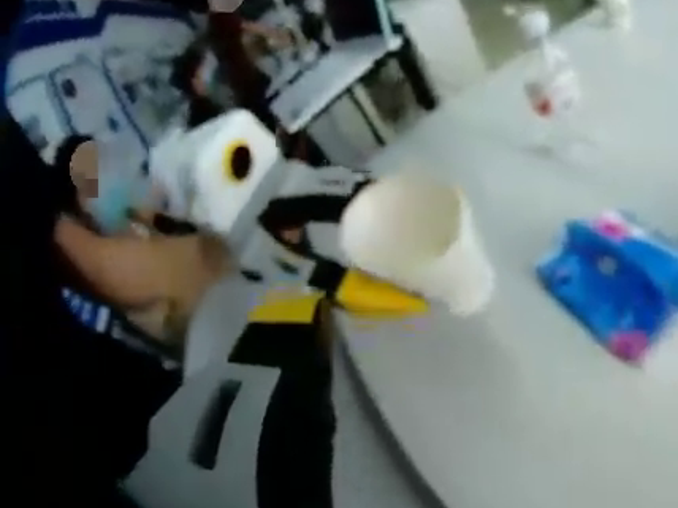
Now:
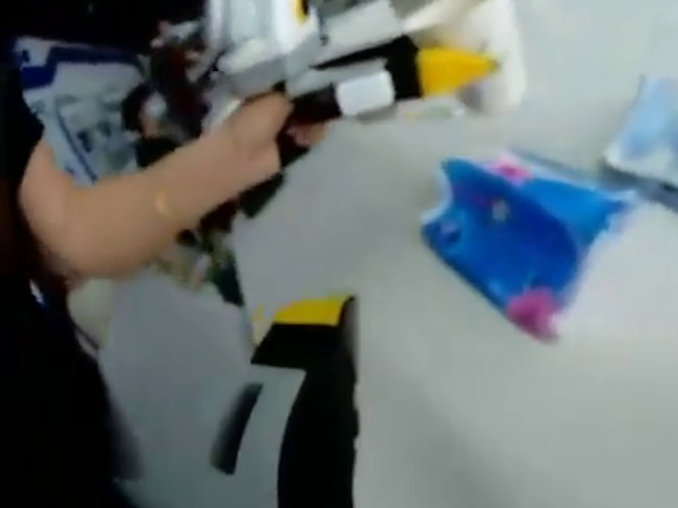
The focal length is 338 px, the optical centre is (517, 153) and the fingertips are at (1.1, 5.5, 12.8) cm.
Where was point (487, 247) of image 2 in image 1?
[593, 292]
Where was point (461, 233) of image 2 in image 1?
[572, 278]
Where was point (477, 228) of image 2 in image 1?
[586, 276]
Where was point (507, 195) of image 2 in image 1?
[615, 255]
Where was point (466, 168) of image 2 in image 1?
[583, 228]
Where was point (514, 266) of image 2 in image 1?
[614, 310]
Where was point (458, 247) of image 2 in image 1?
[568, 289]
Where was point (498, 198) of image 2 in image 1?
[605, 255]
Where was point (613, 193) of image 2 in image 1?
out of view
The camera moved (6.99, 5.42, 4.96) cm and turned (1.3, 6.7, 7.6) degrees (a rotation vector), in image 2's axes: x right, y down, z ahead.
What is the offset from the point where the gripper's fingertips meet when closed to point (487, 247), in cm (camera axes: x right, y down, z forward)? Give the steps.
In image 1: (593, 292)
Lens distortion: too large to triangulate
Depth by eye ≈ 21.7 cm
Right of the camera ≈ -2.0 cm
Down from the camera ≈ 6.2 cm
Offset = (right, down, depth) - fingertips = (-2.0, 6.2, 21.7) - (1.1, 5.5, 12.8) = (-3.1, 0.7, 8.9) cm
Between the fingers? no
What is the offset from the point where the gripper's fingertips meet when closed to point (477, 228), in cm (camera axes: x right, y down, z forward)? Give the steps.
In image 1: (586, 276)
Lens distortion: too large to triangulate
Depth by eye ≈ 23.0 cm
Right of the camera = (x - centre x) · depth / focal length = (477 - 517) · 23.0 / 338 = -2.7 cm
Down from the camera = (y - centre y) · depth / focal length = (228 - 153) · 23.0 / 338 = 5.1 cm
Offset = (right, down, depth) - fingertips = (-2.7, 5.1, 23.0) - (1.1, 5.5, 12.8) = (-3.8, -0.4, 10.2) cm
Between the fingers? no
